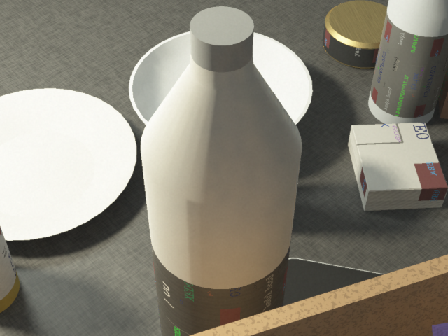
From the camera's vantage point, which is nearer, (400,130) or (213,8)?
(213,8)

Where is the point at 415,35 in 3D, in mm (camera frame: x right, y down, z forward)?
(171, -118, 661)

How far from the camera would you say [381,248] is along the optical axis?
25.33 inches

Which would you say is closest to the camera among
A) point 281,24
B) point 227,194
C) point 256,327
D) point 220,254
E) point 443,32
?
point 256,327

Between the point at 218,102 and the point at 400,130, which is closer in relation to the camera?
the point at 218,102

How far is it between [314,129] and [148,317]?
0.864ft

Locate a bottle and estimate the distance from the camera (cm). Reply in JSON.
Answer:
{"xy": [220, 183], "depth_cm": 37.1}

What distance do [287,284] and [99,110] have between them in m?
0.26

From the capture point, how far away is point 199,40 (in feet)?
1.11

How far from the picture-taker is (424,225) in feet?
2.17

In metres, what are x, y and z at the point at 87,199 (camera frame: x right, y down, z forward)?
(-0.123, 0.029, 0.667)

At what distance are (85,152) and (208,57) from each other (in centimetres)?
39.3

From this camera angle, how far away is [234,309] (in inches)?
17.74

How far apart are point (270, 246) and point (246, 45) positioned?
5.00 inches

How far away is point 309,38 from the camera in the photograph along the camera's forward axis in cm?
84.0

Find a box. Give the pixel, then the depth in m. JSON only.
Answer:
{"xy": [396, 166], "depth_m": 0.670}

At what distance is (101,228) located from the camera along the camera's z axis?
2.154 ft

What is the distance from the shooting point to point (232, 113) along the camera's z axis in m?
0.36

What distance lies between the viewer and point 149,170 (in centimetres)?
38.9
